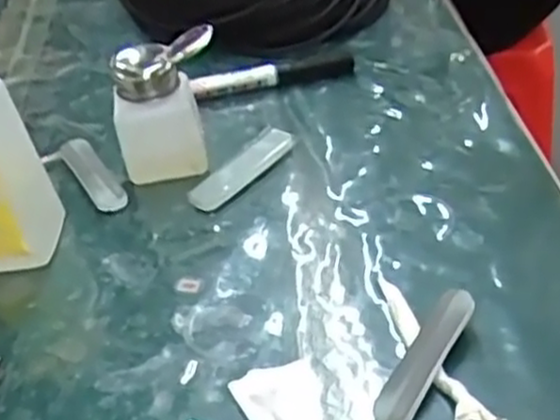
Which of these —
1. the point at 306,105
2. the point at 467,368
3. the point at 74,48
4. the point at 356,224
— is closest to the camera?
the point at 467,368

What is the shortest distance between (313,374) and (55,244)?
19.4 centimetres

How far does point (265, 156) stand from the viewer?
0.523 metres

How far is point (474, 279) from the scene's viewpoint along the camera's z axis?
0.412 m

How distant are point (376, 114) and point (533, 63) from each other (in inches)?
33.86

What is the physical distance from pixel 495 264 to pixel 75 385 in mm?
238

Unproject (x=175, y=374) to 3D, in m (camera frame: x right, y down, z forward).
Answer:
(-0.053, 0.085, 0.388)

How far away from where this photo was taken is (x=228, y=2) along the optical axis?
0.702 meters

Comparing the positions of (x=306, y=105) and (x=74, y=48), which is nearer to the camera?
(x=306, y=105)

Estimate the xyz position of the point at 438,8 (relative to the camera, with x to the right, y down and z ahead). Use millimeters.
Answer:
(141, -178, 670)

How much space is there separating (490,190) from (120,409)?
0.264m

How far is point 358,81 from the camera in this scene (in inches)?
24.05

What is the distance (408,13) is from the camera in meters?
0.692

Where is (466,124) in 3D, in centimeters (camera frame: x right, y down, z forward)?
(13.5, -6.2, 53.4)

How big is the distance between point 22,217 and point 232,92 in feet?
0.682

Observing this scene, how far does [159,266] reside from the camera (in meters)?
0.455

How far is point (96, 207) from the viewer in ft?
1.663

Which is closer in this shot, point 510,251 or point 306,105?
point 510,251

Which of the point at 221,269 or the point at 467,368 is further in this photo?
the point at 221,269

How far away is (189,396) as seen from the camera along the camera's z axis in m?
0.375

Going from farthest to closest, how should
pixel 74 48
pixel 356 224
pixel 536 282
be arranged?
pixel 74 48 → pixel 356 224 → pixel 536 282

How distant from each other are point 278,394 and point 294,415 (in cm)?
1.7

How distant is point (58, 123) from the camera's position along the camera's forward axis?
1.957 feet
